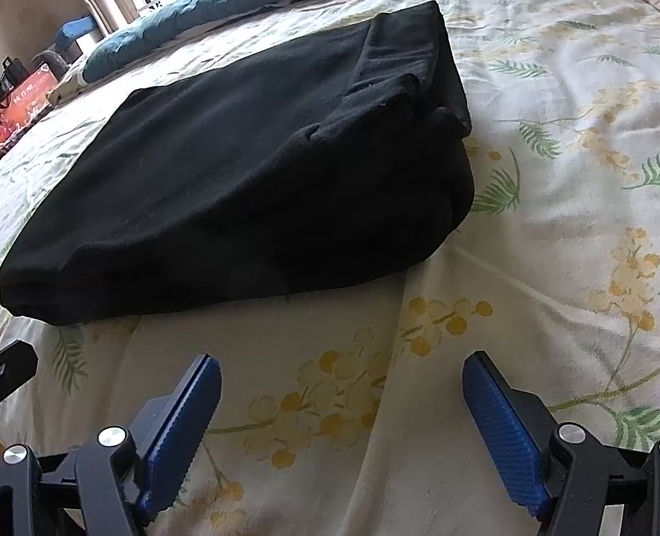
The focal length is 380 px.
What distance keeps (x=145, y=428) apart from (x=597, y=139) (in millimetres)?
239

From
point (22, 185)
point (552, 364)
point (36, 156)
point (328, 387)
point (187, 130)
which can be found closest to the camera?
point (552, 364)

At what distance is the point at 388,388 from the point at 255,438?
0.052m

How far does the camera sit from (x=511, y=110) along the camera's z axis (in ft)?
0.660

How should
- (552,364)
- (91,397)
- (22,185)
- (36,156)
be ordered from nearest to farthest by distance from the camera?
(552,364) → (91,397) → (22,185) → (36,156)

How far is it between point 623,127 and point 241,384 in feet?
0.806

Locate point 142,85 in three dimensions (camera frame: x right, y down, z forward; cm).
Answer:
(-34.6, -32.9, 57.5)

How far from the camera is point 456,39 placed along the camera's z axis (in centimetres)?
30.7

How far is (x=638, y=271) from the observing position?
4.48 inches

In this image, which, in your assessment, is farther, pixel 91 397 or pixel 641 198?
pixel 91 397

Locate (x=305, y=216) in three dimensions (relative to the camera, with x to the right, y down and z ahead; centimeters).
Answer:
(-0.9, -2.0, 14.2)

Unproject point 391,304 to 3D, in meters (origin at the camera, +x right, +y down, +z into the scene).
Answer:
(0.024, 0.014, 0.144)

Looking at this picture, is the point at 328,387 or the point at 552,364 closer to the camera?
the point at 552,364

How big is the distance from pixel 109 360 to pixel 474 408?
7.12 inches

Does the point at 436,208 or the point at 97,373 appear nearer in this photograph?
the point at 436,208

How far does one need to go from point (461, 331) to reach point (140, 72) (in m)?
0.882

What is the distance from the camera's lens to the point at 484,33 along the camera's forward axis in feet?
1.008

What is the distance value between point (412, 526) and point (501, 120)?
210 mm

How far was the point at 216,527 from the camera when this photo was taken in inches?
4.39

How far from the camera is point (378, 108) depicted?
4.75 inches

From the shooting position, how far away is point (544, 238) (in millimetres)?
138

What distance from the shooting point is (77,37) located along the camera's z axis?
138.0 centimetres

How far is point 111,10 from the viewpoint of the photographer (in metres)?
1.459
